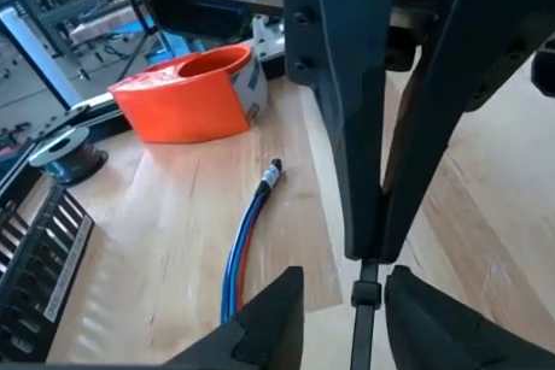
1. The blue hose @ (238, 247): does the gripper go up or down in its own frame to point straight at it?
down
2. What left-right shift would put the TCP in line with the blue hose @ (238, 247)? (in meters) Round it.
0.06 to the left
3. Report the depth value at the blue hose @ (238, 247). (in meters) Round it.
0.26
